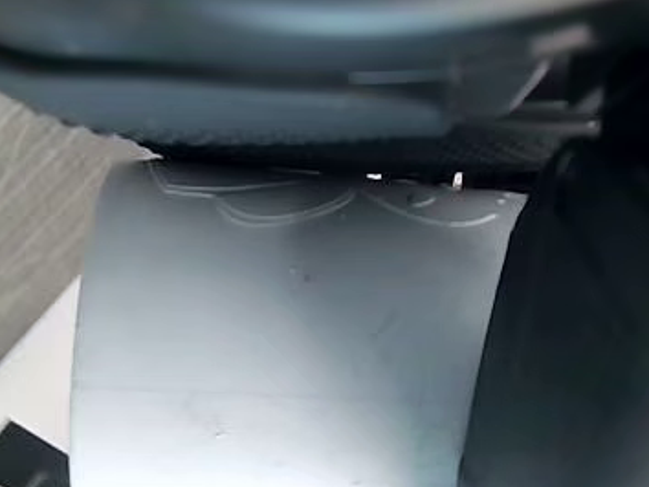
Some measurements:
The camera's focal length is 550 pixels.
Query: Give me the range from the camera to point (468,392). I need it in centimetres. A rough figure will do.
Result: 7 centimetres
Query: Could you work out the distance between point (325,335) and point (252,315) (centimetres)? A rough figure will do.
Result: 1 centimetre
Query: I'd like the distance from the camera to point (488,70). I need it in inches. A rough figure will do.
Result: 2 inches
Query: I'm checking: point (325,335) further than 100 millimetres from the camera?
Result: nope
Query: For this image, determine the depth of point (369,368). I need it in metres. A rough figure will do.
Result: 0.07 metres
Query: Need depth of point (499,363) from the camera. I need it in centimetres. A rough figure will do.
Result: 6 centimetres
